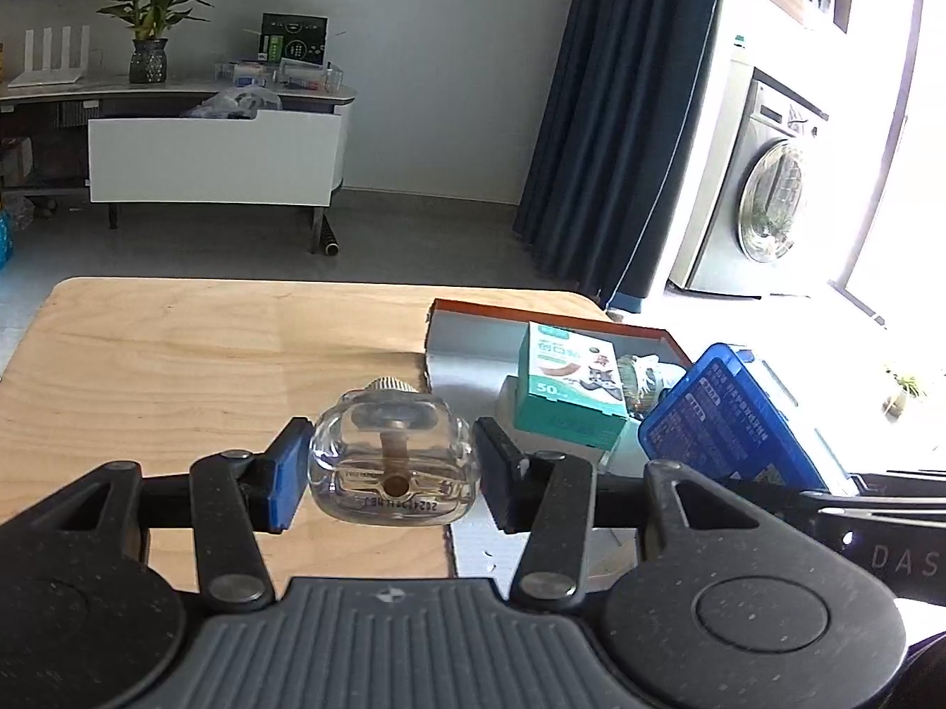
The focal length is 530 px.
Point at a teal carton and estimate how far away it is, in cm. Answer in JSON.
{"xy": [571, 397], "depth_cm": 31.9}
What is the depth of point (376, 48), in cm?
148.0
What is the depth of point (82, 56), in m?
1.223
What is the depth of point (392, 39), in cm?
147.2
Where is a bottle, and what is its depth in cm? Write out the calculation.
Position in the image: (390, 451)
Edges: (310, 452), (474, 452)
Apparent size = 474 - 310 = 164 px
Real size ~ 4.1 cm
Depth = focal length * real size / apparent size = 530 * 4.1 / 164 = 13.2 cm
